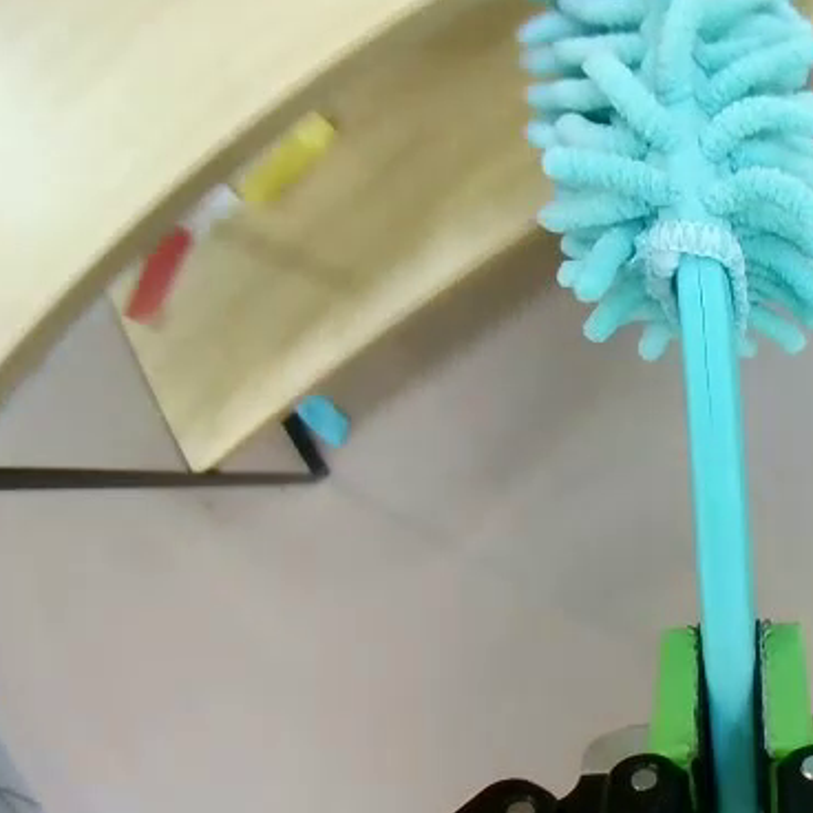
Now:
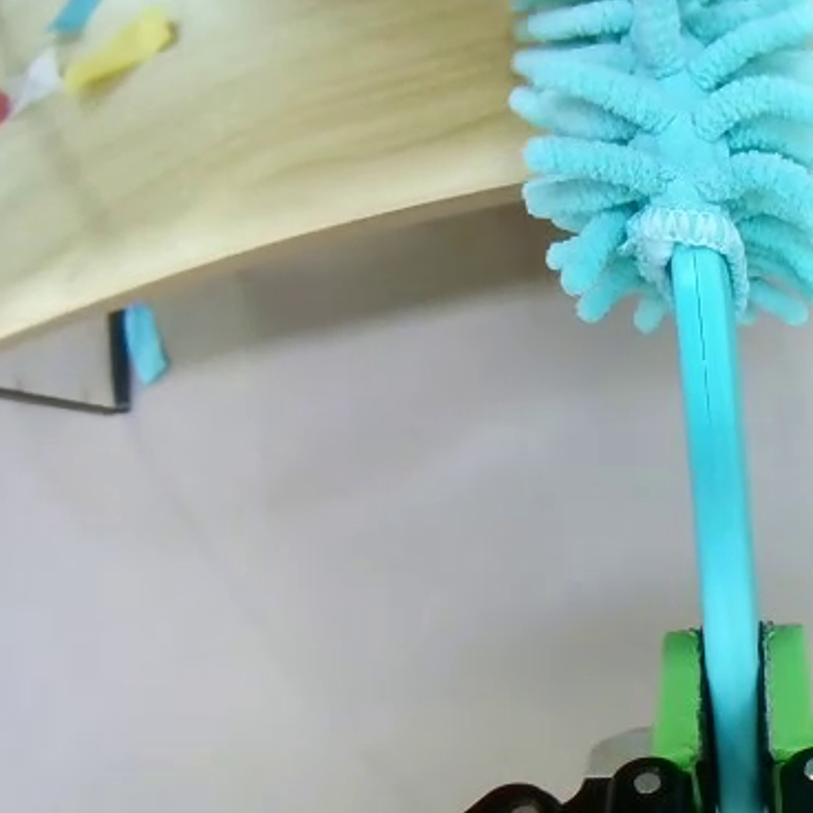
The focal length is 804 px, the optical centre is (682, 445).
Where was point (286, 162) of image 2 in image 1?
[491, 179]
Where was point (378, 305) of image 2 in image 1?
[513, 294]
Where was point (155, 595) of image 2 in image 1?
[419, 599]
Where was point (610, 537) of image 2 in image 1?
[759, 383]
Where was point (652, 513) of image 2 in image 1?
[781, 353]
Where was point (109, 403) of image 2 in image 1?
[310, 469]
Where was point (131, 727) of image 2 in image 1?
[437, 724]
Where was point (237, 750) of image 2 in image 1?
[539, 688]
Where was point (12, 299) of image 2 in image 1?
[285, 365]
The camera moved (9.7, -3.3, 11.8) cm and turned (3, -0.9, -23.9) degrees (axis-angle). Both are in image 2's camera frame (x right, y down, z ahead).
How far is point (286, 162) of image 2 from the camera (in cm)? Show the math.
Same point in image 1: (491, 179)
Lens distortion: too large to triangulate
Estimated depth ≈ 21.9 cm
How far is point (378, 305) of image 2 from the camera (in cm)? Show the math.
Same point in image 1: (513, 294)
Lens distortion: too large to triangulate
Estimated depth ≈ 38.0 cm
